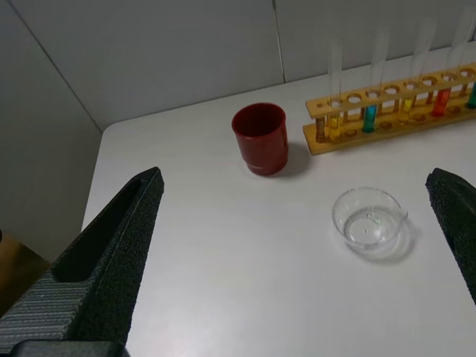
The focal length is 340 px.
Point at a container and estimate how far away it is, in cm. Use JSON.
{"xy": [368, 220], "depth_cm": 46.9}
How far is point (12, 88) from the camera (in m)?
0.636
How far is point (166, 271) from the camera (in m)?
0.473
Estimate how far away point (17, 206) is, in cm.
90.5
